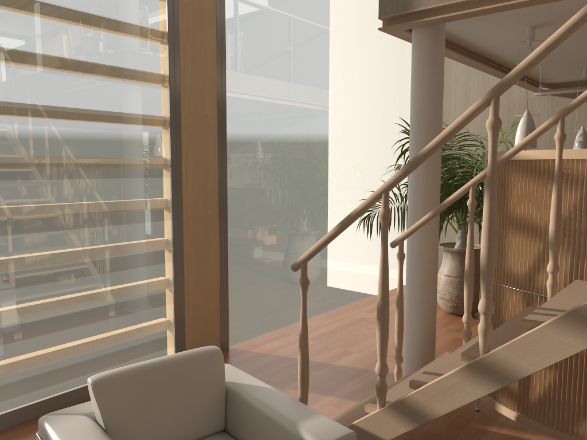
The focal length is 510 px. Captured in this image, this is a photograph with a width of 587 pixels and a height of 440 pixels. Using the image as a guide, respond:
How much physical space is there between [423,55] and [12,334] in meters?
2.98

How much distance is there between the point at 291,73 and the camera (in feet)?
15.6

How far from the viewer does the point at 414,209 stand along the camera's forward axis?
10.6 feet

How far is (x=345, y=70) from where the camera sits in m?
5.42

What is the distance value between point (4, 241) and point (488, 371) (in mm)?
2650

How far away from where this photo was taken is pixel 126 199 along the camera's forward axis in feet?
11.5

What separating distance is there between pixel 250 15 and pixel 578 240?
3102 millimetres

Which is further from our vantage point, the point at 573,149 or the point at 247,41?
the point at 247,41

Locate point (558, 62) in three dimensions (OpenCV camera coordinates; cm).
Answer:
(235, -140, 451)

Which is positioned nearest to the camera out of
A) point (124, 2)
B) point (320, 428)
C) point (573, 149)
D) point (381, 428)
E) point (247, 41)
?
point (320, 428)

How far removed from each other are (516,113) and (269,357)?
411 cm

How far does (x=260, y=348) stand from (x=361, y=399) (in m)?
1.22

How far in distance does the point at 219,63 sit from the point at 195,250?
1.50 meters

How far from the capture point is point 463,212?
17.4 ft

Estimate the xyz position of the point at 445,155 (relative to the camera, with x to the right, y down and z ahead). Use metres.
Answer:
(1.58, -0.67, 5.29)

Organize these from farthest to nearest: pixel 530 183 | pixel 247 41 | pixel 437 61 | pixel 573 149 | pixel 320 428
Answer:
pixel 247 41 → pixel 437 61 → pixel 530 183 → pixel 573 149 → pixel 320 428

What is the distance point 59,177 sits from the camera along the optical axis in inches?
124

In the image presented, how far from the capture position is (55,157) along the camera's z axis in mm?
3124

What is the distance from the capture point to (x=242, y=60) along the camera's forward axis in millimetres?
4278

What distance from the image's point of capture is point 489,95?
5.69 ft

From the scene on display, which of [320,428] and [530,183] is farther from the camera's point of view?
[530,183]

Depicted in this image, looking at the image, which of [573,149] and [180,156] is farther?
[180,156]

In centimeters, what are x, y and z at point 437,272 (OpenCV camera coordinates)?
(93, 34, 329)
